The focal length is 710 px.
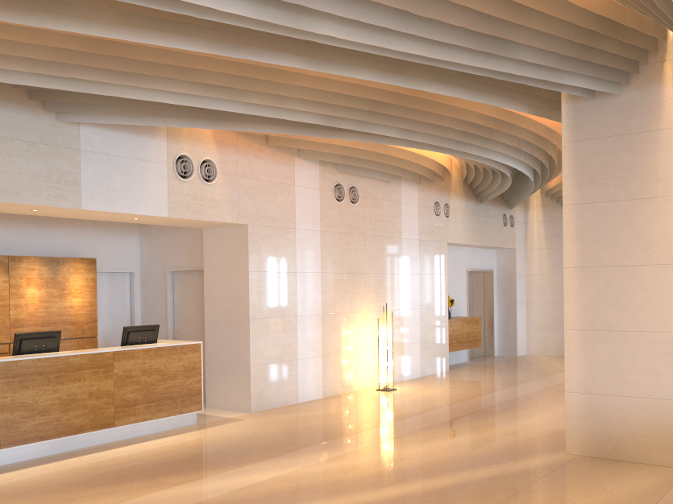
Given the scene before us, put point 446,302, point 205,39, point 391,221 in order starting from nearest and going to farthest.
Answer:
point 205,39
point 391,221
point 446,302

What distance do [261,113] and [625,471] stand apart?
16.2ft

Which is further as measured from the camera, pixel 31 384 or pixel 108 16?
pixel 31 384

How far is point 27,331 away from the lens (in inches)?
375

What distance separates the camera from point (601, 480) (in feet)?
20.0

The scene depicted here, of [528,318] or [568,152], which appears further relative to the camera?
[528,318]

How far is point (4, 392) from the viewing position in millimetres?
6954

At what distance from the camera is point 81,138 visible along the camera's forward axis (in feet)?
25.6

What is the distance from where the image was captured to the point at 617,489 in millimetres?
5802

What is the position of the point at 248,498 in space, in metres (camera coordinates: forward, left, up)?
(5.69, 0.71, -2.00)

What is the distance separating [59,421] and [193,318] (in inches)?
143

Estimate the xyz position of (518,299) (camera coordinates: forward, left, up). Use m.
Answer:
(17.30, -4.41, -1.17)

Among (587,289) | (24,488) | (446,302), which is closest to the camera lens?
(24,488)

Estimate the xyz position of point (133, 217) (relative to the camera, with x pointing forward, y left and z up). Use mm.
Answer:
(8733, 2474, 414)

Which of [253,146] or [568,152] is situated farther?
[253,146]

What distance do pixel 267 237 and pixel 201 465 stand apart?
406 centimetres

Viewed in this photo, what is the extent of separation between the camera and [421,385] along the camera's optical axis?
12291 mm

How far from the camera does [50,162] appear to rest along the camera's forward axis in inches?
296

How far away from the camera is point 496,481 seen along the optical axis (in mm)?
6096

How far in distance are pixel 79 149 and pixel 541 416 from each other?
6468mm

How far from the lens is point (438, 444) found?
762 centimetres

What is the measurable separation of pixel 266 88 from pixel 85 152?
7.20 ft

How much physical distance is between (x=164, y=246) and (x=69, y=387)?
3.97 m
